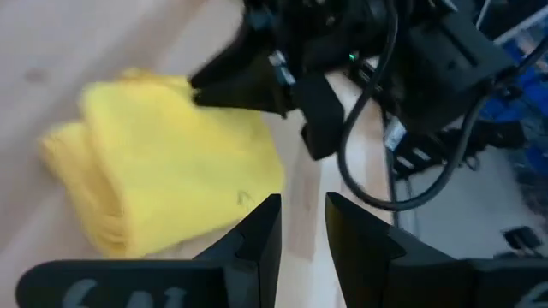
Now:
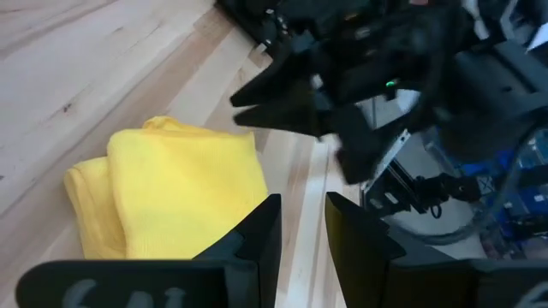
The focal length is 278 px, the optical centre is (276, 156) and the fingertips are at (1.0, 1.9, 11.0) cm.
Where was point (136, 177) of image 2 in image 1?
[121, 138]
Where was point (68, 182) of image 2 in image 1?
[44, 152]
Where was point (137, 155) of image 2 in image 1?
[119, 113]
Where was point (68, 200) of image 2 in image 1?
[48, 170]
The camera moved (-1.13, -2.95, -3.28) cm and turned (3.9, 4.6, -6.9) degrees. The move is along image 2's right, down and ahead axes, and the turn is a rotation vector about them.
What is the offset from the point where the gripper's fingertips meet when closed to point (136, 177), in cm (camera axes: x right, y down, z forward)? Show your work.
Same point in image 1: (121, 138)
Lens distortion: small
With the camera's turn undone = (121, 138) rotated by (-3.9, -4.6, 6.9) degrees = (93, 136)
Parallax in x = 93 − 136 = -43 px
Pixels from centre = 93 − 276 = -183 px
Depth = (focal length × move right − pixels from centre × move ahead) / parallax = (278 × (-1.13) − (-183) × (-3.28)) / (-43) = (-314.14 − 600.24) / (-43) = -914.38 / (-43) = 21.3 cm
Right of the camera = (x − centre x) × depth / focal length = (136 − 276) × 21.3 / 278 = -10.7 cm
Down from the camera = (y − centre y) × depth / focal length = (177 − 156) × 21.3 / 278 = 1.6 cm
From the fingertips = (right, down, depth) − fingertips = (-10.7, 1.6, 21.3) − (1.0, 1.9, 11.0) = (-11.7, -0.3, 10.3) cm
Between the fingers? no
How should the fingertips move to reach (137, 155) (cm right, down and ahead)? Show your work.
Same point in image 1: (119, 113)
Lens distortion: small
With the camera's turn undone = (119, 113) rotated by (-3.9, -4.6, 6.9) degrees = (96, 110)
Parallax in y = 110 − 155 = -45 px
Pixels from centre = 110 − 156 = -46 px
Depth = (focal length × move down − pixels from centre × move ahead) / parallax = (278 × (-2.95) − (-46) × (-3.28)) / (-45) = (-820.1 − 150.88) / (-45) = -970.98 / (-45) = 21.6 cm
Right of the camera = (x − centre x) × depth / focal length = (137 − 276) × 21.6 / 278 = -10.8 cm
Down from the camera = (y − centre y) × depth / focal length = (155 − 156) × 21.6 / 278 = -0.1 cm
From the fingertips = (right, down, depth) − fingertips = (-10.8, -0.1, 21.6) − (1.0, 1.9, 11.0) = (-11.8, -2.0, 10.6) cm
Between the fingers? no
